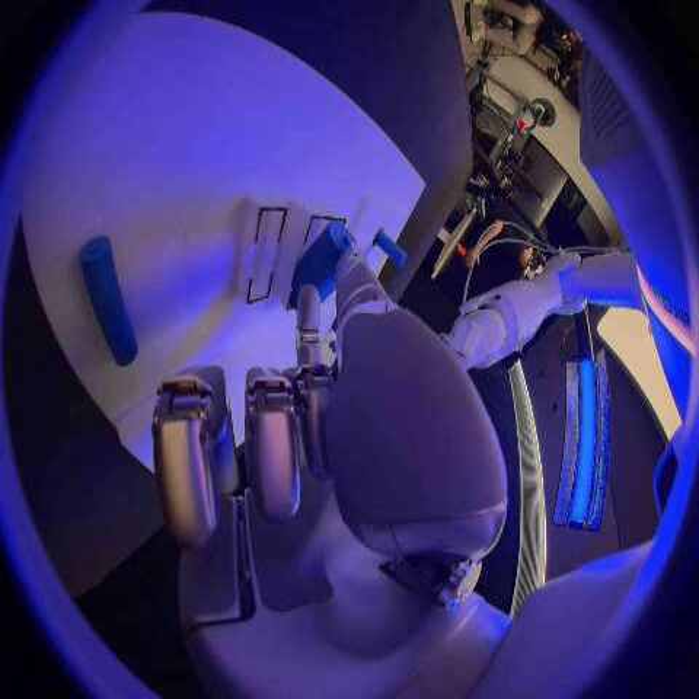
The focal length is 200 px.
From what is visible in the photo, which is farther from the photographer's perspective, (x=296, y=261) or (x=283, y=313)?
(x=283, y=313)

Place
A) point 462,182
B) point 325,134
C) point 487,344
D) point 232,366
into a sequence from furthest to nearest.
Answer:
1. point 462,182
2. point 487,344
3. point 232,366
4. point 325,134

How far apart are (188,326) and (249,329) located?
0.059 meters

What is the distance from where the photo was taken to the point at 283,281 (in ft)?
0.458

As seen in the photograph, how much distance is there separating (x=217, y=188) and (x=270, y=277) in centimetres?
6.2

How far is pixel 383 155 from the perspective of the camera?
0.148m

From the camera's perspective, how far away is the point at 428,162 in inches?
8.59

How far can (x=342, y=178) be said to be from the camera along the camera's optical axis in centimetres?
13.4

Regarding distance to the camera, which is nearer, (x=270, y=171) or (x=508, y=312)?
(x=270, y=171)

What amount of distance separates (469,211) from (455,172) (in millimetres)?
1314

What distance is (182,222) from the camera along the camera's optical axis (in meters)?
0.068

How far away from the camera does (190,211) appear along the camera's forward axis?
0.223 ft

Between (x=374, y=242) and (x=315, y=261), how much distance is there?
5.18 inches

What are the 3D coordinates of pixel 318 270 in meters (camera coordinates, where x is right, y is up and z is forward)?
(-0.019, 0.043, 0.131)

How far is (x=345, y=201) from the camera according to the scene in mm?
155

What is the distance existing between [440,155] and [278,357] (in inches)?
13.50

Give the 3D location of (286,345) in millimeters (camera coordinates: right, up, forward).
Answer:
(-71, 2, 231)

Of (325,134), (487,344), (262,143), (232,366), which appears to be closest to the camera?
(262,143)

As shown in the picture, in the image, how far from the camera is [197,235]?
7.8 cm

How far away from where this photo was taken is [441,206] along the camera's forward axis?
1.340ft

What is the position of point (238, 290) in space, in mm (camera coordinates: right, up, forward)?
(-76, 32, 124)

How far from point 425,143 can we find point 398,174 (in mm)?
63

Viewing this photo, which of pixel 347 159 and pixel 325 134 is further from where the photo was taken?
pixel 347 159
